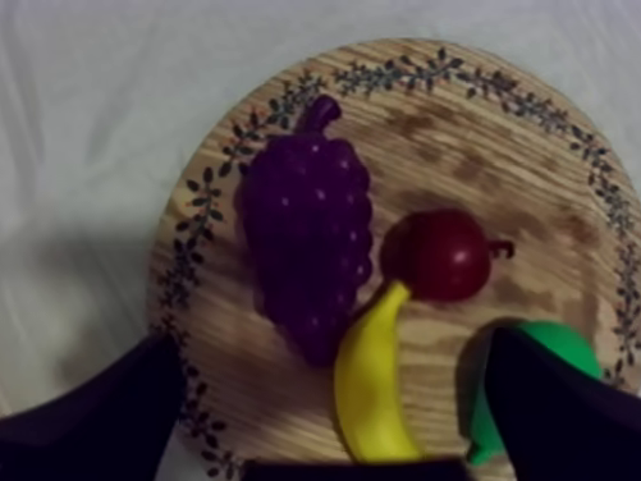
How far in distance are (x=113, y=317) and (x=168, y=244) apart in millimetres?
59

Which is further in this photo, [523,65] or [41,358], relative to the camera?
[523,65]

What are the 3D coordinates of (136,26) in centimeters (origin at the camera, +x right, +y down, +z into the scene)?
(-12.3, -14.3, 29.2)

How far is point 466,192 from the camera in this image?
29.2cm

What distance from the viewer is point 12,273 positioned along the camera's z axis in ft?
0.907

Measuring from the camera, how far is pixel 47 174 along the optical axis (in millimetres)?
282

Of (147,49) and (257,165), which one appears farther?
(147,49)

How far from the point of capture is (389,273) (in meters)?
0.277

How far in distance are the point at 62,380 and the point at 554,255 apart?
0.323 metres

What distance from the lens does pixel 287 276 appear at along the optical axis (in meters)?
0.241

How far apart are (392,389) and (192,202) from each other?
0.496ft

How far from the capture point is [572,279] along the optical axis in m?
0.290

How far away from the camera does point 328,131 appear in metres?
0.287

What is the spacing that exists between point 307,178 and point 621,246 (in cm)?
21.6

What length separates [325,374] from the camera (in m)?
0.280

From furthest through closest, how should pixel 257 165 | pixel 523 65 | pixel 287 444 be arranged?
pixel 523 65, pixel 287 444, pixel 257 165

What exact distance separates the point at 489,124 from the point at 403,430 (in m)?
0.189

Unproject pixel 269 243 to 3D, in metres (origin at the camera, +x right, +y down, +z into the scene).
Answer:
(-0.025, 0.002, 0.242)

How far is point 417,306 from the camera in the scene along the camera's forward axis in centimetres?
28.5

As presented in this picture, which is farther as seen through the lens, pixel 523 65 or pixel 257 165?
pixel 523 65

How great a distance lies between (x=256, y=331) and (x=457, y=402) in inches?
5.06

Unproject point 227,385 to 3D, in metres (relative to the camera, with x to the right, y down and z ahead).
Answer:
(-0.053, 0.083, 0.272)

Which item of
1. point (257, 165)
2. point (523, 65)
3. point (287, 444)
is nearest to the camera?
point (257, 165)
